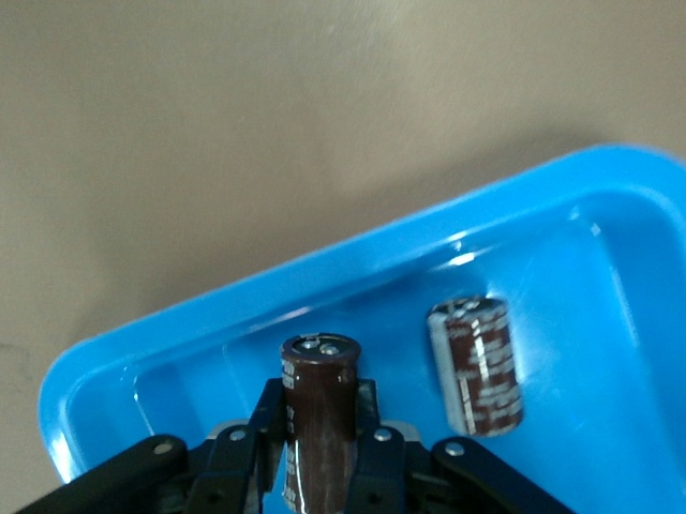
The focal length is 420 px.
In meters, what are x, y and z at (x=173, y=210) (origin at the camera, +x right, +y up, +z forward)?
(-0.076, 0.023, 0.182)

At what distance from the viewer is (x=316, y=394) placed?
5.55 inches

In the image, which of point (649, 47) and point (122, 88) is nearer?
point (649, 47)

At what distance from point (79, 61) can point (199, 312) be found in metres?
0.123

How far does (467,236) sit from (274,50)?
10.8 centimetres

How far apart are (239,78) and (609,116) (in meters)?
0.148

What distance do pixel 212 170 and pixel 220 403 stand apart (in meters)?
0.104

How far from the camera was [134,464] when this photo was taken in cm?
10.3

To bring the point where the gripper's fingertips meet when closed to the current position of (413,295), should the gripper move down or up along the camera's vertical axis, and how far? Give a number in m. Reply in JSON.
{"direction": "up", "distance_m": 0.048}

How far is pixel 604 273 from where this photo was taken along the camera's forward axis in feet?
0.541

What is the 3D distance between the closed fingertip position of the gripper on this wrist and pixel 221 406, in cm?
5.3

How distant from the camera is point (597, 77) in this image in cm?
15.8

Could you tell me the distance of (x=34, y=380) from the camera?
7.94 inches

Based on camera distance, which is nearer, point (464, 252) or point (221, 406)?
point (464, 252)

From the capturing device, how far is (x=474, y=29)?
160 mm

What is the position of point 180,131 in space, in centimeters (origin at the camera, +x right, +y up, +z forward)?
(-7.1, 5.6, 17.7)

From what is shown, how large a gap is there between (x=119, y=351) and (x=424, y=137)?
146mm

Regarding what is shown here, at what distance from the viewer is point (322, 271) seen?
0.145 m

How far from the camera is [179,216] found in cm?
18.3

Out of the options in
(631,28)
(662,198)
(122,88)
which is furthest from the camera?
(122,88)

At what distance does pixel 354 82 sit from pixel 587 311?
5.22 inches

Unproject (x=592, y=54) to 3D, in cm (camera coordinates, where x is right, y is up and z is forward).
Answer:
(9.4, 7.9, 15.7)

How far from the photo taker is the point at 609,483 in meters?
0.178

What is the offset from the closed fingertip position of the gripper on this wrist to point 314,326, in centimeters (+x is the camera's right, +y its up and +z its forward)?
(-0.3, 3.4, 1.5)

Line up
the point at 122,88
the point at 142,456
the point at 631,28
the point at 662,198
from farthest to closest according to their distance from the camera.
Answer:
the point at 122,88 → the point at 631,28 → the point at 662,198 → the point at 142,456

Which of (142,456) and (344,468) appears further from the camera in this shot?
(344,468)

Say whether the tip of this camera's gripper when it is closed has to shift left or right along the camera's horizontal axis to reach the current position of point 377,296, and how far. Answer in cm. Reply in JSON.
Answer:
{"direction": "right", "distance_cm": 2.3}
